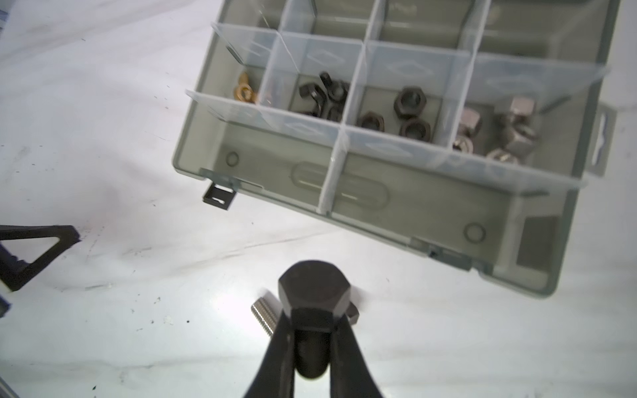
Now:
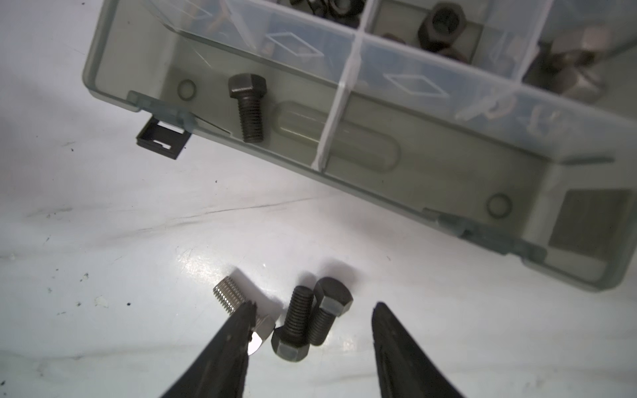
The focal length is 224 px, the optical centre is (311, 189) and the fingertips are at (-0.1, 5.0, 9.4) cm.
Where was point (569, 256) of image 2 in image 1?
[527, 271]
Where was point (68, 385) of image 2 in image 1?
[141, 390]
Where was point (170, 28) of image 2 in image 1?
[221, 119]
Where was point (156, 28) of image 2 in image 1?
[213, 121]
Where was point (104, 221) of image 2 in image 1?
[173, 256]
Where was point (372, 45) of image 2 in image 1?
[352, 132]
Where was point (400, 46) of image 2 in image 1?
[370, 132]
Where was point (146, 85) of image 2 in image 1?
[205, 159]
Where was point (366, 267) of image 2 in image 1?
[369, 288]
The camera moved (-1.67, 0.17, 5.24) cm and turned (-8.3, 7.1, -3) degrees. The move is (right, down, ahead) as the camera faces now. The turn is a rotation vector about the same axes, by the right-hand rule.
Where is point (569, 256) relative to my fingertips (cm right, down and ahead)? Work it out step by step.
Match in image 1: (527, 271)
Lens distortion: small
Corrected for the turn = (527, 271) rotated by (8.3, -7.1, 3) degrees = (469, 239)
Disparity in x = 469 - 569 = -100 px
Pixels from centre = 469 - 311 = 158 px
Depth = (focal length * move right - pixels from centre * move ahead) / disparity = (224 * (-1.67) - 158 * 5.24) / (-100) = (-374.08 - 827.92) / (-100) = -1202 / (-100) = 12.0 cm
Right of the camera ≈ 13.9 cm
Down from the camera ≈ 3.4 cm
From the fingertips = (right, down, depth) - fingertips = (13.9, 3.4, 12.0) - (-0.1, 5.0, 9.4) = (14.0, -1.6, 2.6) cm
Would the fingertips close on that exact spot? no
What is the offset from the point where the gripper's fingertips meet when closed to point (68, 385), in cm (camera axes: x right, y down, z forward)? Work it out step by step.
Match in image 1: (141, 390)
Lens distortion: small
Corrected for the turn = (141, 390) rotated by (8.3, -7.1, 3) degrees = (106, 345)
Disparity in y = 345 - 385 = -40 px
Pixels from centre = 345 - 189 = 156 px
Depth = (focal length * move down - pixels from centre * move ahead) / disparity = (224 * 0.17 - 156 * 5.24) / (-40) = (38.08 - 817.44) / (-40) = -779.36 / (-40) = 19.5 cm
Right of the camera ≈ -21.2 cm
Down from the camera ≈ 16.1 cm
From the fingertips = (right, down, depth) - fingertips = (-21.2, 16.1, 19.5) - (-0.1, 5.0, 9.4) = (-21.1, 11.1, 10.1) cm
Would the fingertips close on that exact spot? no
